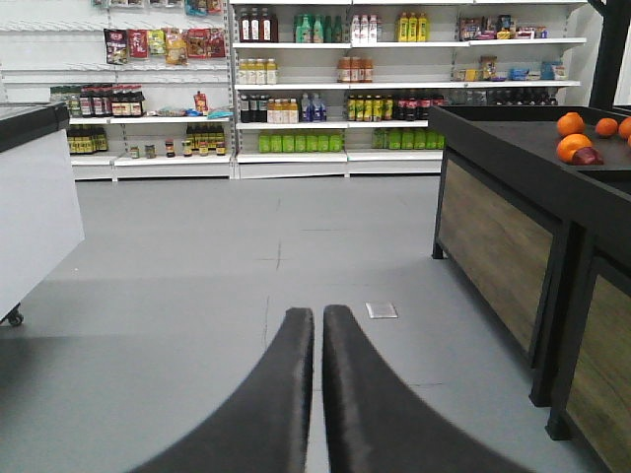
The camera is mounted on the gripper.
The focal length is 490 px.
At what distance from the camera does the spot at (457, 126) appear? 186 cm
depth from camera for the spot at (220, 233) 282 cm
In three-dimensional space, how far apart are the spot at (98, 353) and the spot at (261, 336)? 57 cm
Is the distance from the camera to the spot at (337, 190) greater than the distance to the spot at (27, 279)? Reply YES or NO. YES
